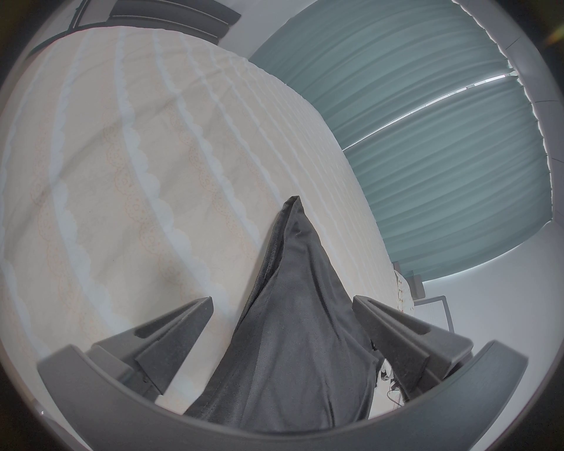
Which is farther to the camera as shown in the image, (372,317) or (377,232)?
(377,232)

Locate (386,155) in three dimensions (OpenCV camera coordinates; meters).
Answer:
(0.934, -0.614, 1.111)

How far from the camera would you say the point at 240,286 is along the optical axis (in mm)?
140

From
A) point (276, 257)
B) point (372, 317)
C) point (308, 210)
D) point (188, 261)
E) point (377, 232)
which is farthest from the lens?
point (377, 232)

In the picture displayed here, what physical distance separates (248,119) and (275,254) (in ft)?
0.82

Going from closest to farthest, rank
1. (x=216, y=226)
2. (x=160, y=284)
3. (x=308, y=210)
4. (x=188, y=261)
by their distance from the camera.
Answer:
(x=160, y=284)
(x=188, y=261)
(x=216, y=226)
(x=308, y=210)

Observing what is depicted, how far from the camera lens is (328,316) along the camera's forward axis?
21.0 centimetres

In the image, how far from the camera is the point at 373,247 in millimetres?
687

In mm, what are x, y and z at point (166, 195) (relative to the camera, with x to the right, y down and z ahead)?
(-102, -26, 114)

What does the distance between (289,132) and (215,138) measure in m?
0.26

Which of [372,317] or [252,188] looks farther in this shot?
[252,188]

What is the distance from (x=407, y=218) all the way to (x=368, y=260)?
1.14 m

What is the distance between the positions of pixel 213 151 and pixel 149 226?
0.381 ft

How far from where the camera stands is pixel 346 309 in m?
0.25

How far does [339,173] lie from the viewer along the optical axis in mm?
625

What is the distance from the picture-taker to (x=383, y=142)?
107.8cm

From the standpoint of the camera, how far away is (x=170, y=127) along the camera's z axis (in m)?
0.13

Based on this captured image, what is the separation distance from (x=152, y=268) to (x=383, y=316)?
0.504ft

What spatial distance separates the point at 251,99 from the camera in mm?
285

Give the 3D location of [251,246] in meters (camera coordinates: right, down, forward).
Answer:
(-0.034, 0.024, 0.166)

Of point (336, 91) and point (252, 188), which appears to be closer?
point (252, 188)

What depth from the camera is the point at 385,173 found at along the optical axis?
1176mm

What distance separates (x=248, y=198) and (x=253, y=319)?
0.450 ft
